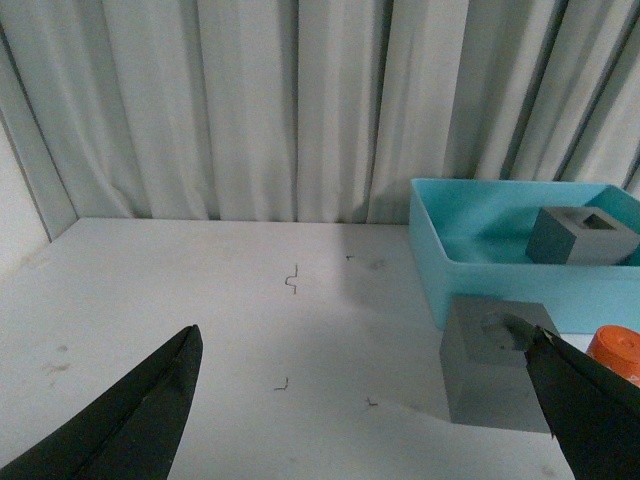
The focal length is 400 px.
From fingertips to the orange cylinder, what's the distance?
About 35.7 centimeters from the orange cylinder.

